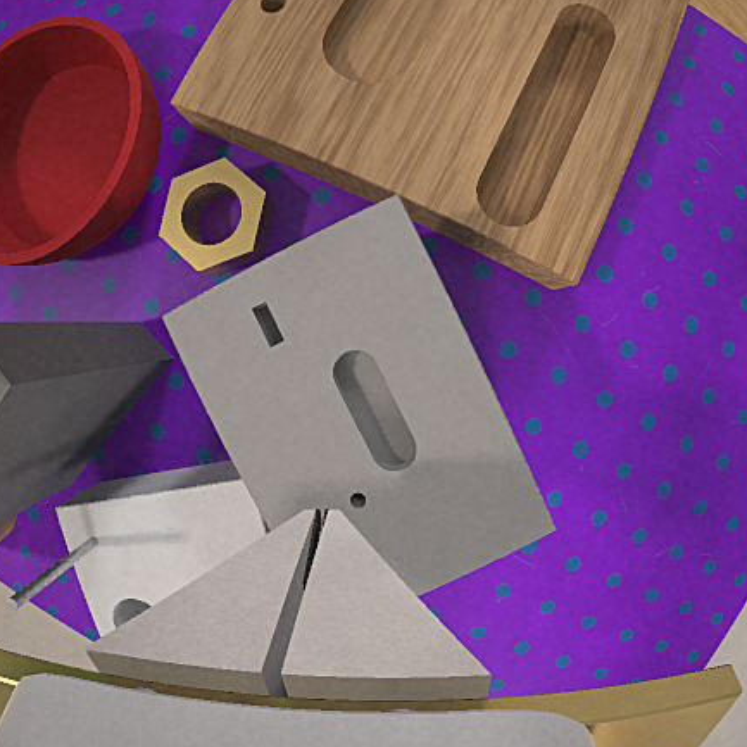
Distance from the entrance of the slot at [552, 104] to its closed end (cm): 2
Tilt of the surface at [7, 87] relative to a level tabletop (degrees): 79
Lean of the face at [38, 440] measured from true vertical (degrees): 0
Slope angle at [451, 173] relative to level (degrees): 0
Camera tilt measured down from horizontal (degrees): 85
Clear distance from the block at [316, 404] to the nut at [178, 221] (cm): 2
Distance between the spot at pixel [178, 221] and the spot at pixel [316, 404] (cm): 10
